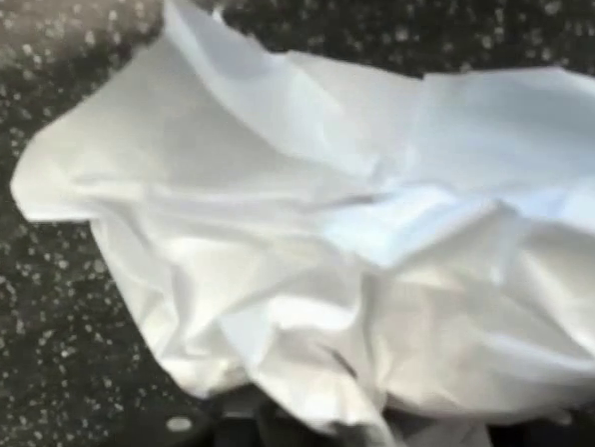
From where the picture was taken, point (588, 129) is about 13.0 cm away.
Of the wad at (420, 244) and point (66, 133), the lower depth value goes to the wad at (420, 244).
The depth of point (250, 349) is 13.3 cm.
A straight line from point (588, 129) to the wad at (420, 244) would be 3.3 cm long.
Relative to the camera, point (288, 273) sits at a depth of 13.7 cm.
Point (16, 153) appears at a camera distance of 16.1 cm.
distance from point (469, 380) to point (250, 349) is roughly 3.9 cm
The distance separating point (66, 133) and point (81, 380) is roughly 6.4 cm.
